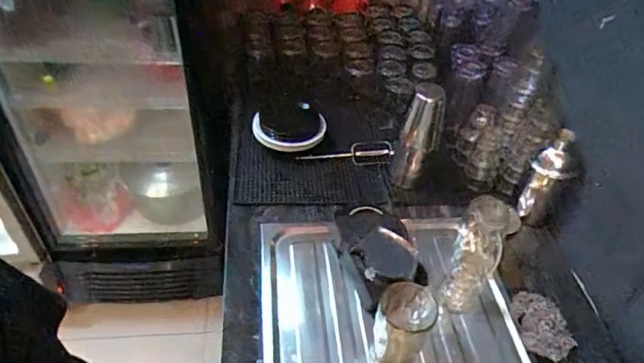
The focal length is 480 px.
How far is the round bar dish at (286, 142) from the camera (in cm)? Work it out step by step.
Endpoints: (253, 136), (326, 121)
Real size ≈ 15.6 cm
Size in pixels = sqrt((326 - 253)^2 + (136 - 121)^2) = 75 px
Distance = focal length * real size / size in pixels = 480 * 15.6 / 75 = 99.8 cm
